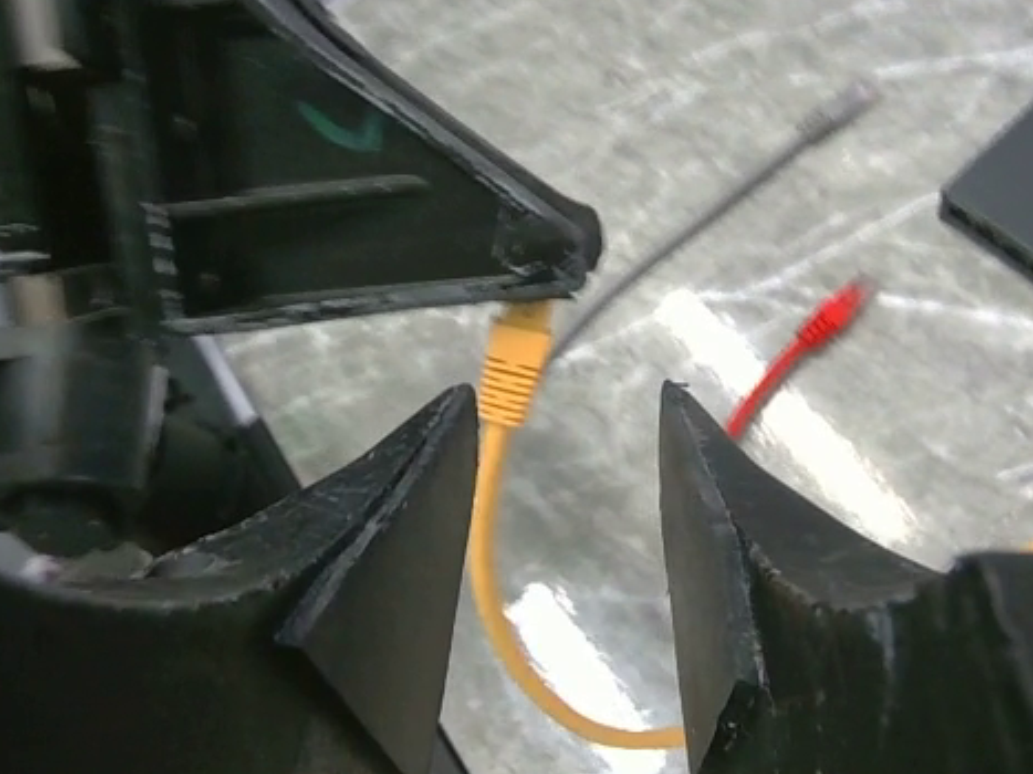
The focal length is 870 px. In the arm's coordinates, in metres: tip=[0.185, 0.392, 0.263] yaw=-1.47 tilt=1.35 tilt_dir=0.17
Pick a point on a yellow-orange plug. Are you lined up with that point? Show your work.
Yellow-orange plug: at (518, 357)
Spot straight below the gripper: (758, 604)
Error right in the image ≈ -0.019 m
Error up in the image ≈ 0.022 m
Image right, in the arm's axes = (cos(yaw), sin(yaw)) = (cos(-1.47), sin(-1.47)) = (0.101, -0.995)
Image up, in the arm's axes = (-sin(yaw), cos(yaw)) = (0.995, 0.101)
Move = error right × image right + error up × image up = -0.019 × (0.101, -0.995) + 0.022 × (0.995, 0.101) = (0.020, 0.021) m
New position = tip + move = (0.185, 0.392) + (0.020, 0.021) = (0.205, 0.413) m
Distance to move = √(0.020² + 0.021²) = 0.029 m
Lined up (within 0.02 m)? 0.029 ≥ 0.02, so no
